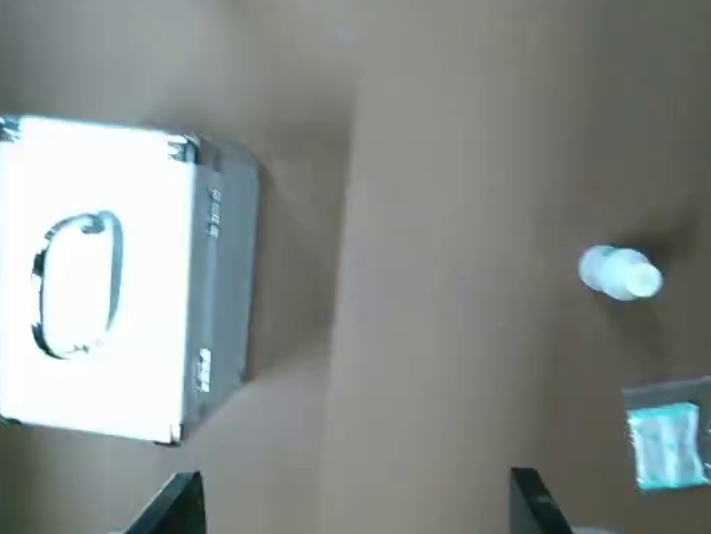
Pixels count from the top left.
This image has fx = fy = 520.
sideways move to the box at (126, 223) (millimetres; count right as positive) = -192
the box distance from lens (millimetres) = 393
EE vertical move in image to aim at the box = up
